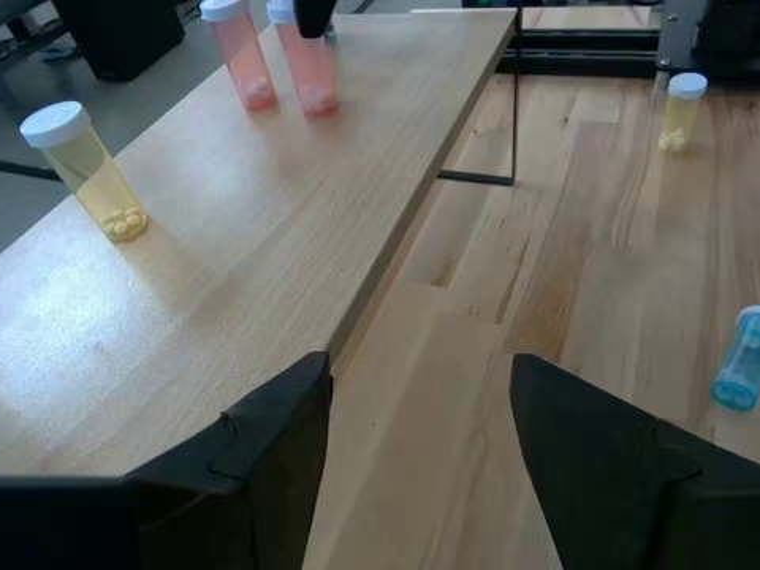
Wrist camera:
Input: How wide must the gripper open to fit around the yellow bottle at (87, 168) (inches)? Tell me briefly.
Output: About 0.9 in.
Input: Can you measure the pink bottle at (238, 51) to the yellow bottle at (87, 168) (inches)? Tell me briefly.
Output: It's about 4.8 in.
